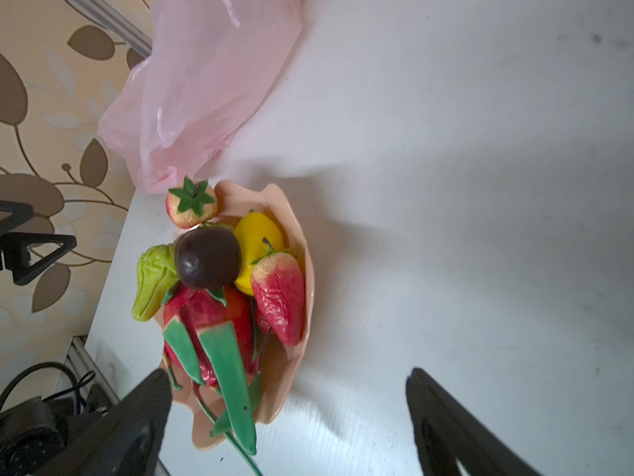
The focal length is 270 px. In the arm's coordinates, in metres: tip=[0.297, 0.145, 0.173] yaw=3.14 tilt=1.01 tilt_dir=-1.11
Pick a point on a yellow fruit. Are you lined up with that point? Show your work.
Yellow fruit: pixel (256, 227)
Spot straight below the gripper: (401, 362)
Error right in the image ≈ -0.105 m
Error up in the image ≈ 0.118 m
Image right, in the arm's axes = (cos(yaw), sin(yaw)) = (cos(3.14), sin(3.14)) = (-1.000, 0.002)
Image up, in the arm's axes = (-sin(yaw), cos(yaw)) = (-0.002, -1.000)
Move = error right * image right + error up * image up = -0.105 * (-1.000, 0.002) + 0.118 * (-0.002, -1.000) = (0.105, -0.118) m
New position = tip + move = (0.297, 0.145) + (0.105, -0.118) = (0.402, 0.027) m
Length of the move = sqrt(0.105^2 + (-0.118)^2) = 0.158 m
Lined up (within 0.02 m)? 0.158 >= 0.02, so no
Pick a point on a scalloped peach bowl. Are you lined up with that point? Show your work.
Scalloped peach bowl: pixel (237, 200)
Spot straight below the gripper: (401, 362)
Error right in the image ≈ -0.151 m
Error up in the image ≈ 0.168 m
Image right, in the arm's axes = (cos(yaw), sin(yaw)) = (cos(3.14), sin(3.14)) = (-1.000, 0.002)
Image up, in the arm's axes = (-sin(yaw), cos(yaw)) = (-0.002, -1.000)
Move = error right * image right + error up * image up = -0.151 * (-1.000, 0.002) + 0.168 * (-0.002, -1.000) = (0.151, -0.168) m
New position = tip + move = (0.297, 0.145) + (0.151, -0.168) = (0.448, -0.023) m
Length of the move = sqrt(0.151^2 + (-0.168)^2) = 0.226 m
Lined up (within 0.02 m)? 0.226 >= 0.02, so no
